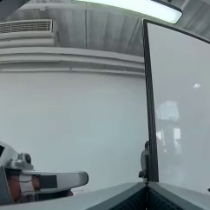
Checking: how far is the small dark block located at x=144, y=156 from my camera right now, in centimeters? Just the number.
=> 35.4
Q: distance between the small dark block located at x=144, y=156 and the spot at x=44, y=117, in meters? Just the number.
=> 2.204
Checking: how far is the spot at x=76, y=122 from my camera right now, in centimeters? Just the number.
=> 225.9
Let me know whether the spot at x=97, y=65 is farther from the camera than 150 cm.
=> Yep
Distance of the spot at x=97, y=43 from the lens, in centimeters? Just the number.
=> 231.1
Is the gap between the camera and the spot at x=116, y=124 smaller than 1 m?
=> Nope
